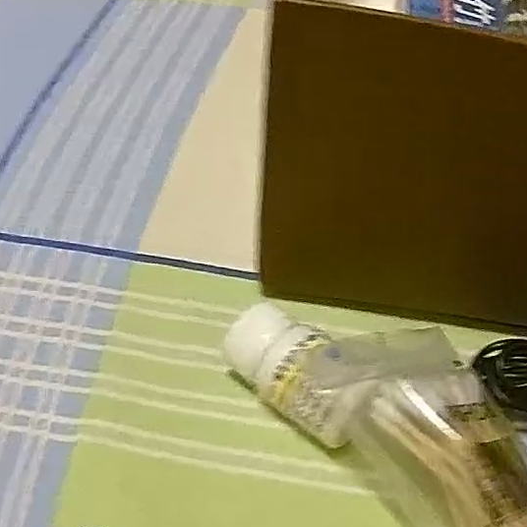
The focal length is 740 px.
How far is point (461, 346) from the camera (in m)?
0.257
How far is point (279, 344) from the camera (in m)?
0.221
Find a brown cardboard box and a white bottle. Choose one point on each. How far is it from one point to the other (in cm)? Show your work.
Brown cardboard box: at (445, 171), depth ~ 19.8 cm
White bottle: at (270, 353), depth ~ 22.1 cm
Difference across the image ~ 7.1 cm
Depth difference = 22.1 - 19.8 = 2.3 cm
Distance = sqrt(difference across the image**2 + depth difference**2) = sqrt(7.1**2 + 2.3**2) = 7.5 cm
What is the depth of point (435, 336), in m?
0.250
